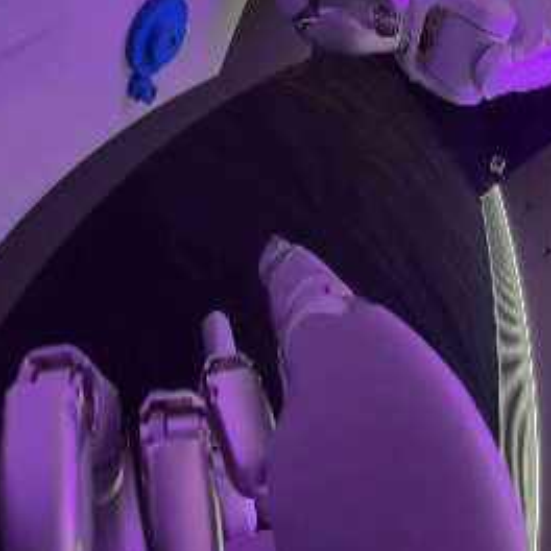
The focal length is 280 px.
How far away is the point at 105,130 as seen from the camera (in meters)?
0.223

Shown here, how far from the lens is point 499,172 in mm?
2097

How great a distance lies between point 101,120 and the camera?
0.687ft

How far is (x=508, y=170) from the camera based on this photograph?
80.22 inches

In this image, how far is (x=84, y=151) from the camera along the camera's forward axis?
0.211 metres

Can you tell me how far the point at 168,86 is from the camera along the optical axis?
27.4 centimetres

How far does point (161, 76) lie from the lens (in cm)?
25.3

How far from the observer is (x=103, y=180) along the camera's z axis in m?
0.274
